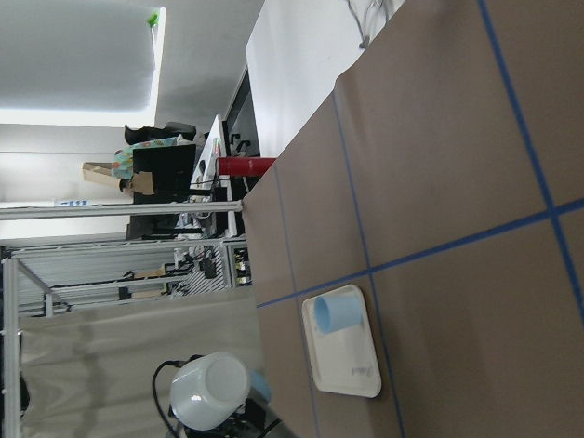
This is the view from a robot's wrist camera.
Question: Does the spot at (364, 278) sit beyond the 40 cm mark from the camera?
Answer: yes

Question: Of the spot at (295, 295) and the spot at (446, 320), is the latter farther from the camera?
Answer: no

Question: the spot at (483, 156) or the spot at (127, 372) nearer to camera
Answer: the spot at (483, 156)

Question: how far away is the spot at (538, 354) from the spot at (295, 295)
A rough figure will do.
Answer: ~75 cm

